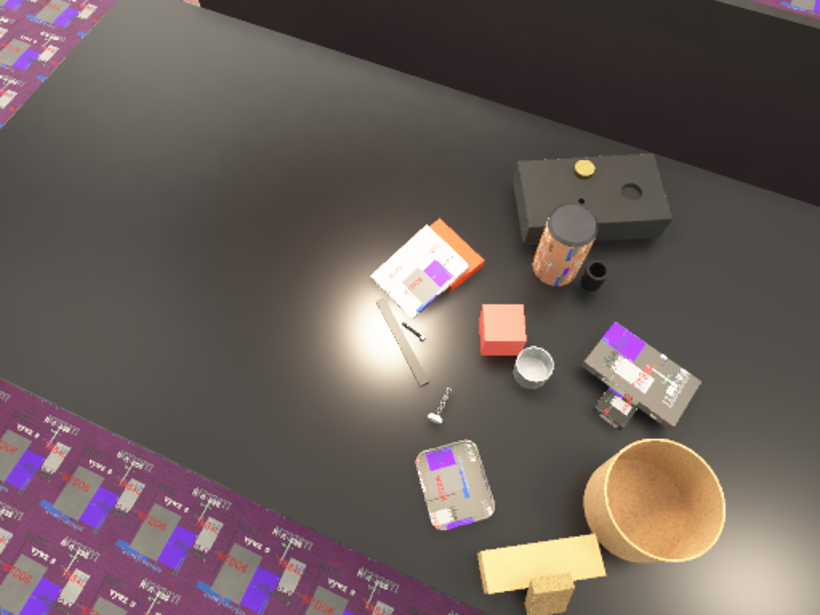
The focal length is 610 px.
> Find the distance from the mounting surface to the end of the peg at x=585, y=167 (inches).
0.4 in.
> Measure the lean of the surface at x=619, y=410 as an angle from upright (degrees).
89°.
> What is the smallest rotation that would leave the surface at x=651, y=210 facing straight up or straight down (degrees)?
1°.
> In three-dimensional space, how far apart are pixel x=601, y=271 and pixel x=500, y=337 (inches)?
7.6 in.
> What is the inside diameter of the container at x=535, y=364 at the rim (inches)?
1.8 in.
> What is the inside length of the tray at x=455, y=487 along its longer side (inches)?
3.8 in.
